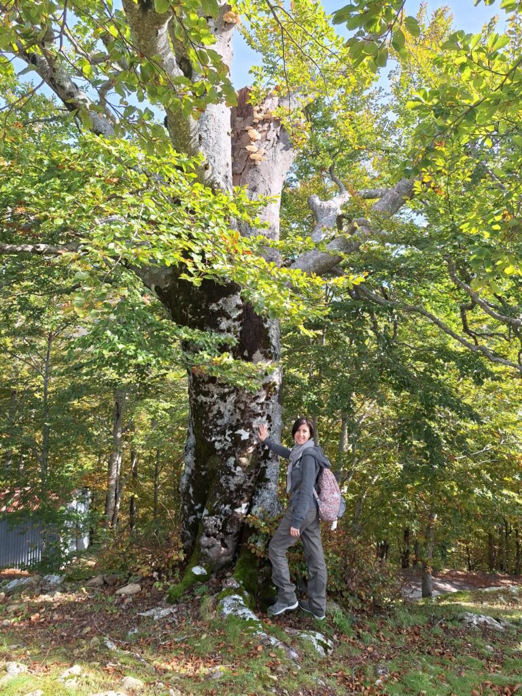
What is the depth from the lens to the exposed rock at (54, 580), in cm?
602.3
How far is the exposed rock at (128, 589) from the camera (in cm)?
511.7
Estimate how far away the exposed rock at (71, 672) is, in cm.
307.6
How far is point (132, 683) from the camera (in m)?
3.010
